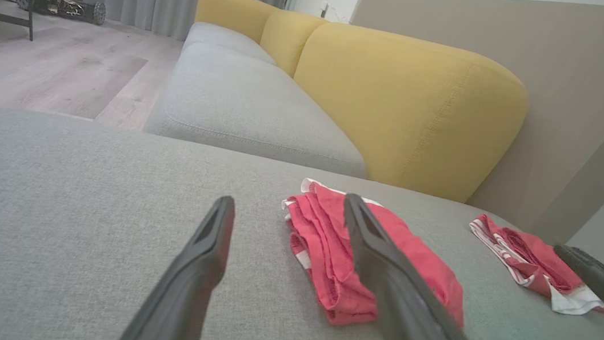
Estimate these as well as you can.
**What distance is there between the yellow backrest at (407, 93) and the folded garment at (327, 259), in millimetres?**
661 millimetres.

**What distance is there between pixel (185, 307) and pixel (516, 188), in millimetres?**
944 millimetres.

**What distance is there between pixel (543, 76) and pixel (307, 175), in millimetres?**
762 millimetres.

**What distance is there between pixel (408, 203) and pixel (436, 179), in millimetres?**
310 millimetres.

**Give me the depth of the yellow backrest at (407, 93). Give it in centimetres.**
77 centimetres.

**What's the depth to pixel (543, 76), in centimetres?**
77 centimetres.

